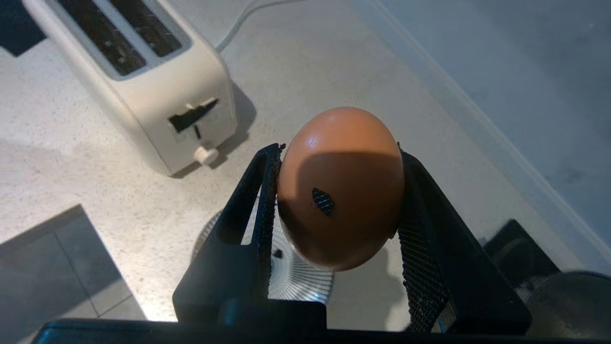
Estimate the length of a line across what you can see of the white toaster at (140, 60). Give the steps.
True size ~ 12.3 cm
Endpoints: (95, 98), (186, 22)
Size in pixels = sqrt((186 - 95)**2 + (98 - 22)**2) = 119 px
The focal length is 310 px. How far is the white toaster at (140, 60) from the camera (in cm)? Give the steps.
Depth = focal length * true size / size in pixels = 310 * 12.3 / 119 = 32.0 cm
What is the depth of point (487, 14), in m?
0.439
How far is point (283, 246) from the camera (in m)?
0.407
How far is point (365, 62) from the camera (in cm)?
57.2
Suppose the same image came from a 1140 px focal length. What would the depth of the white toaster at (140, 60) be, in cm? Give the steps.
Depth = focal length * true size / size in pixels = 1140 * 12.3 / 119 = 117.8 cm
